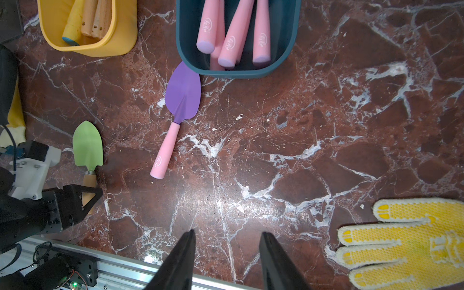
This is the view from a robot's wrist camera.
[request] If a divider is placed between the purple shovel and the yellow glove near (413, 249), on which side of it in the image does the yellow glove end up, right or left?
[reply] right
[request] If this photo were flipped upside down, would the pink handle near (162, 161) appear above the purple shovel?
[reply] yes
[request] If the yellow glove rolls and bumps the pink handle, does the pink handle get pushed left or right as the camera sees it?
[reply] left
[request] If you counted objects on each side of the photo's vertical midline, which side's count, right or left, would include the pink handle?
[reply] left
